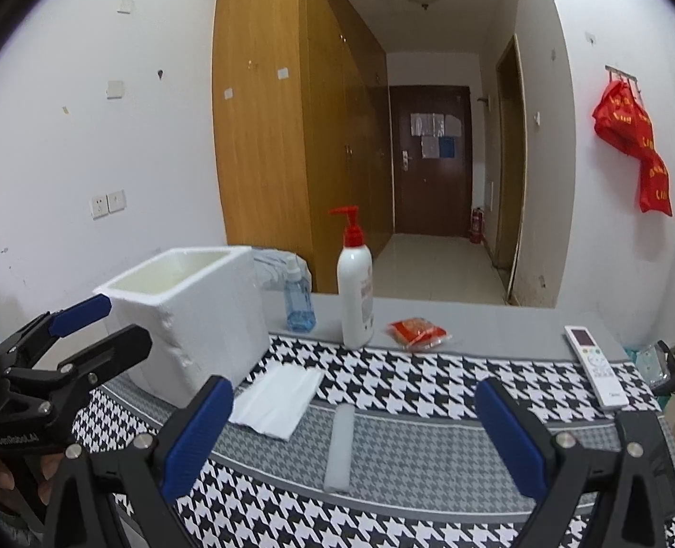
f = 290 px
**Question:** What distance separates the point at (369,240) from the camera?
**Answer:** 2710 mm.

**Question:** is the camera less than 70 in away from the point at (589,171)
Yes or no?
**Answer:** Yes.

